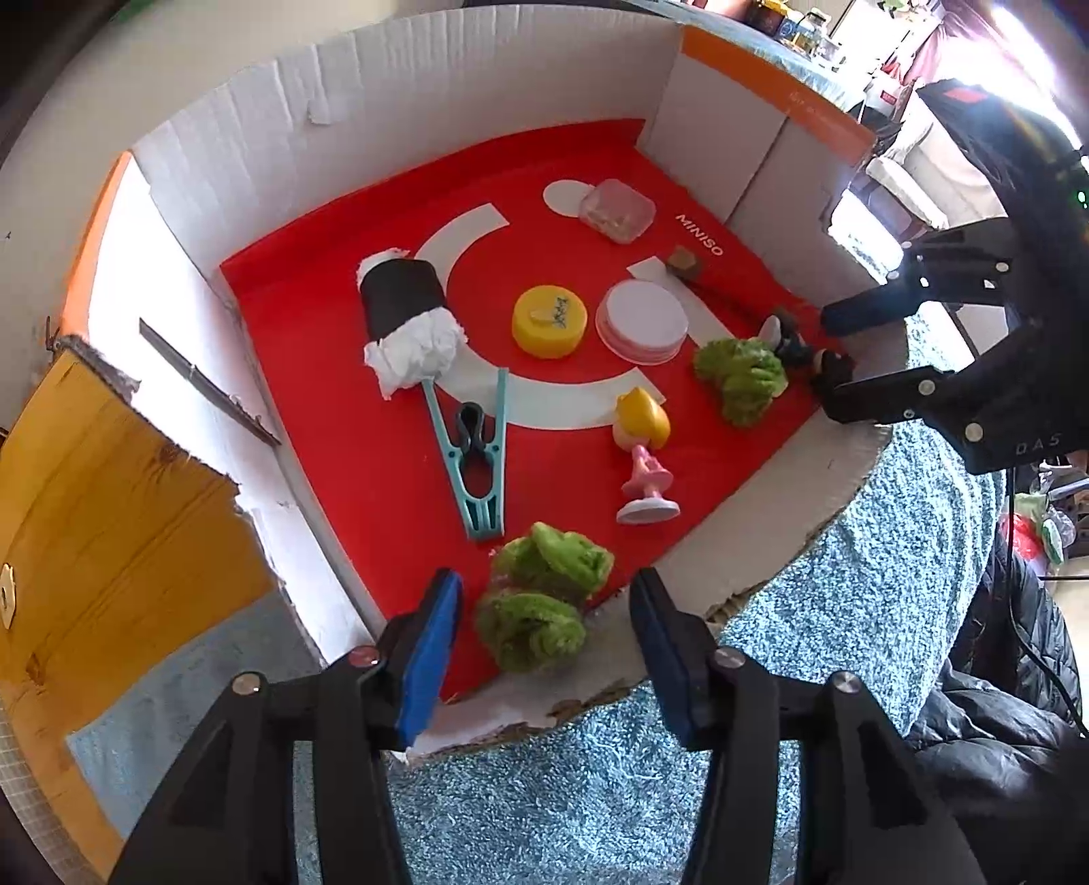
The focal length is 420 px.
Along the camera's axes, how far is it from the yellow cap near column 550, row 314 to the green fuzzy toy near column 746, row 373 in each of left/right, up/down and forward/back?
Answer:
Right: 0.077 m, down: 0.023 m, back: 0.009 m.
Considering only width, is the yellow cap near column 550, row 314 too wide to pass between fingers opened to 0.014 m?
Answer:
Yes.
